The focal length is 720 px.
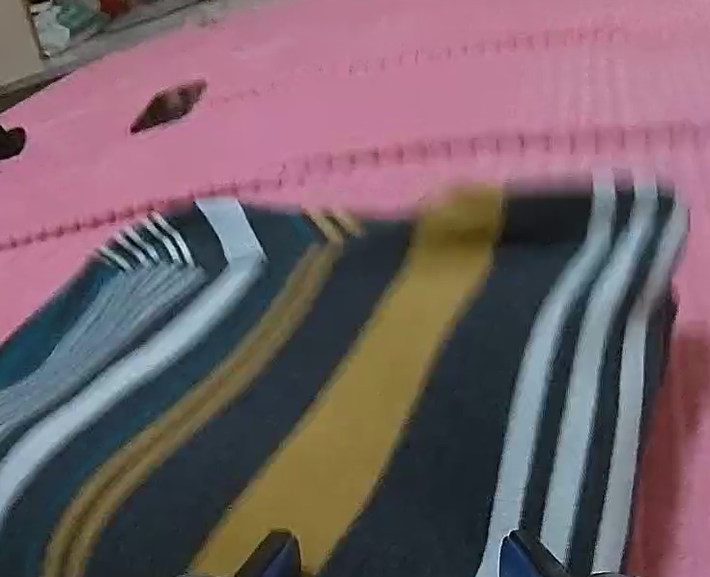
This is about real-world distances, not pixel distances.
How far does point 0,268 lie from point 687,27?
80.7cm

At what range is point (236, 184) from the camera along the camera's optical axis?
23.63 inches

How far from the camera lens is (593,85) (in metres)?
0.632

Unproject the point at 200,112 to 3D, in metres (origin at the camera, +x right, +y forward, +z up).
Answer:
(-0.189, 0.855, 0.217)

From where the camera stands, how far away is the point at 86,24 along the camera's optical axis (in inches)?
92.56

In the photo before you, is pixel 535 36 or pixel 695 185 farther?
pixel 535 36

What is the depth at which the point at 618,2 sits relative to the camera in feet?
3.208

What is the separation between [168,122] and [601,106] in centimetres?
51.7

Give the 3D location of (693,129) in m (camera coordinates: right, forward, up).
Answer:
(0.258, 0.510, 0.130)

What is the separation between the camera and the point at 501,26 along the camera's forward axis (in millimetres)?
918

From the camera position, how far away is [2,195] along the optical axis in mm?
807

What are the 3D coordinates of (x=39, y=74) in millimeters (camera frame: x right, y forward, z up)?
(-951, 1980, 663)

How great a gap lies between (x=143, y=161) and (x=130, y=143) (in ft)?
0.322

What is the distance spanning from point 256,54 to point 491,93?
1.786 feet

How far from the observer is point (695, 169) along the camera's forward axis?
1.471ft

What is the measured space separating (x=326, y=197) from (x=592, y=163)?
191mm

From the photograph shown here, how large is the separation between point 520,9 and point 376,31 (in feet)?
0.711

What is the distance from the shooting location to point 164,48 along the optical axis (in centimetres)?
144.2

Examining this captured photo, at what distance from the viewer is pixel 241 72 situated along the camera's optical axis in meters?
1.014
